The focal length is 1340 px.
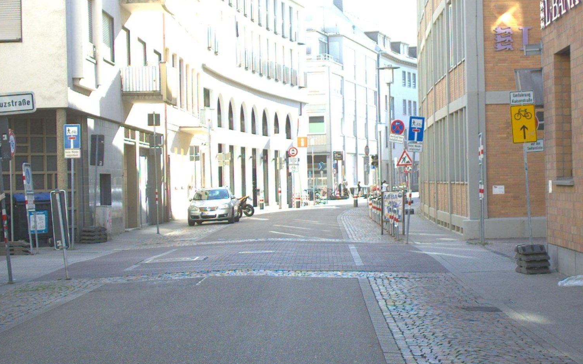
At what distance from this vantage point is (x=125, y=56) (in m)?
42.2

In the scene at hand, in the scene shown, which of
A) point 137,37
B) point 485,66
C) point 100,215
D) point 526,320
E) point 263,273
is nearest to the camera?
point 526,320

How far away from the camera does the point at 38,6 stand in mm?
34443

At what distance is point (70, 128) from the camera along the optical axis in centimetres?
3454

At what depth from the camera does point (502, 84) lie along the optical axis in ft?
112

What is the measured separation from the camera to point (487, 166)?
34092 millimetres

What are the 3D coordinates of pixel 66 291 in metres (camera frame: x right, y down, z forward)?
(-3.42, 1.66, 20.39)

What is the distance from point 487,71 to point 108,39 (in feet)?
35.6

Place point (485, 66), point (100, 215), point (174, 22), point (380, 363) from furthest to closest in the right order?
point (174, 22)
point (100, 215)
point (485, 66)
point (380, 363)

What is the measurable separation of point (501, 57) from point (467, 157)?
204 inches

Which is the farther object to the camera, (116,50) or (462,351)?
(116,50)

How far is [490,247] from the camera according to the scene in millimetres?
30147

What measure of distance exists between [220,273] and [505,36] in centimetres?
1435

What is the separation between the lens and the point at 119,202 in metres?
41.6

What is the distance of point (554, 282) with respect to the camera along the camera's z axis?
2025 centimetres

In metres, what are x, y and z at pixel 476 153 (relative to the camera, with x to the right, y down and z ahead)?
(5.06, -0.77, 36.55)

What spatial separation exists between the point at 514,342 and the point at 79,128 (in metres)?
22.8

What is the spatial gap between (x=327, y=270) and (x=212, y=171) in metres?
45.8

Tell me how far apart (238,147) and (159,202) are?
27.5m

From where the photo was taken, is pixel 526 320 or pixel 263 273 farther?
pixel 263 273

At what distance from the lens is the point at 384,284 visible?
66.7 ft

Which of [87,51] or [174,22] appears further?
[174,22]

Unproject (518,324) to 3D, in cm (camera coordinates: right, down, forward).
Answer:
(254, 159, 1496)
